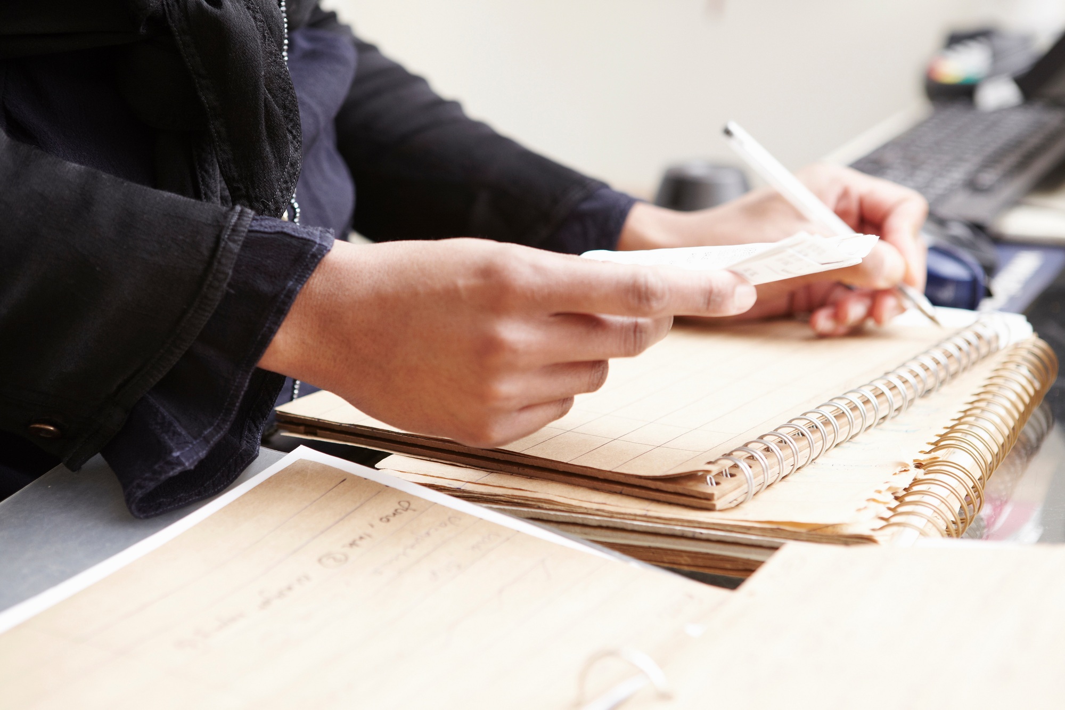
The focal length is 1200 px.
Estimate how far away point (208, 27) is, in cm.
43.5
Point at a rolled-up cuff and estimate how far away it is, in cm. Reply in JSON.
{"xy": [217, 381], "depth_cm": 40.3}
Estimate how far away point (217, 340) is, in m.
0.40
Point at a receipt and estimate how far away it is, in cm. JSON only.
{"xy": [755, 257], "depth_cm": 38.9}
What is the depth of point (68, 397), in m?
0.40
